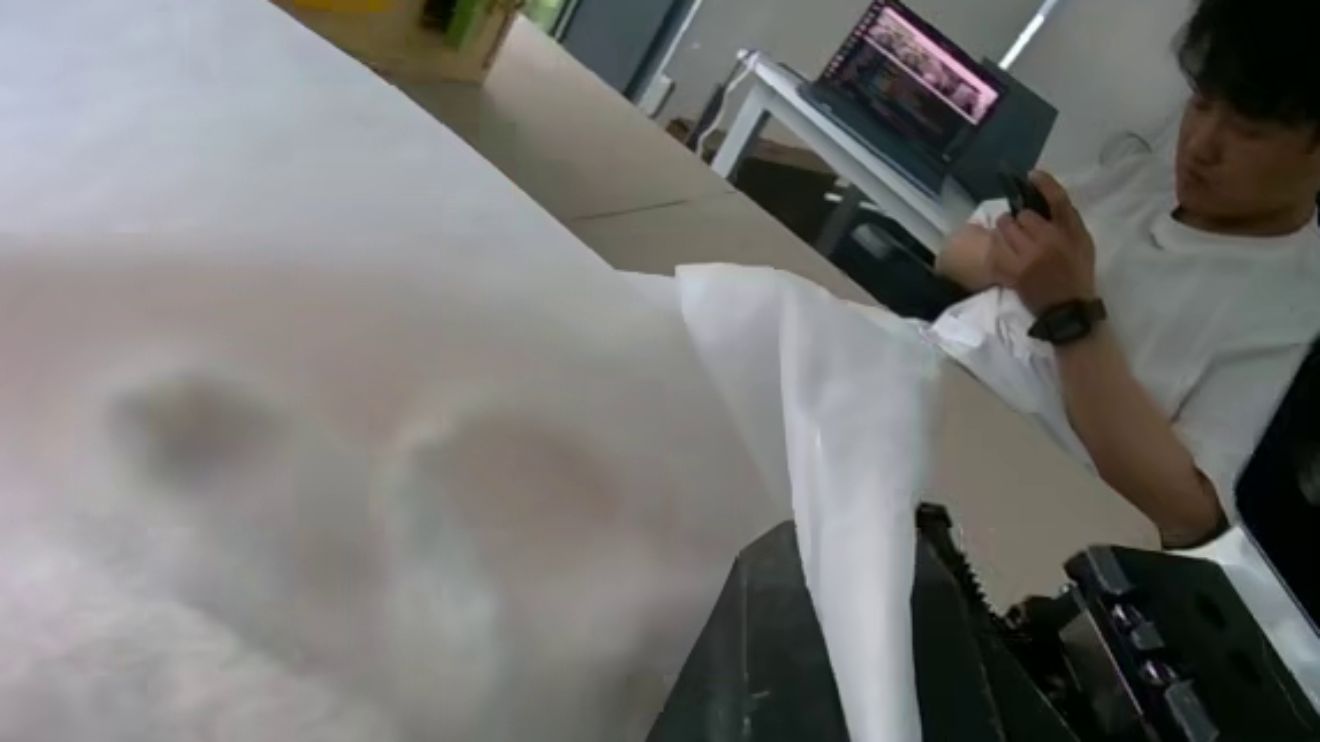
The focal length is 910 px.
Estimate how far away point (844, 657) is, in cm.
6.7
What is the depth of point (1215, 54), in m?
0.838
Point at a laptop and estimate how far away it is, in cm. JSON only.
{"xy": [899, 86], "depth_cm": 140.5}
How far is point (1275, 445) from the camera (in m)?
0.119
